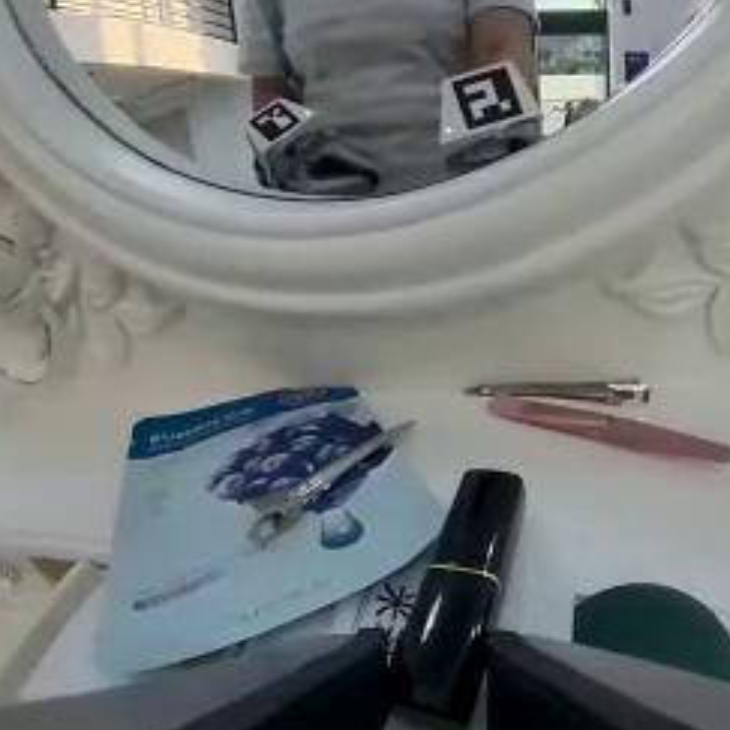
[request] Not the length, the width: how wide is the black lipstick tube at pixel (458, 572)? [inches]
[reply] roughly 0.9 inches
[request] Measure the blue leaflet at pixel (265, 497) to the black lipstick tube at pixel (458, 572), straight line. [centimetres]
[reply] About 8.1 centimetres, straight-line.
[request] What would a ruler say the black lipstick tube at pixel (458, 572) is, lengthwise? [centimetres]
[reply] Approximately 7.5 centimetres.
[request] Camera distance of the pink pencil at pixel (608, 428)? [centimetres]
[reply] About 18.3 centimetres.
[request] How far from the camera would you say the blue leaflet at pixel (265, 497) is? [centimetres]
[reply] That's 16.1 centimetres.
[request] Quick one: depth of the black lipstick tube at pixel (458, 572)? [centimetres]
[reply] Approximately 12.1 centimetres.
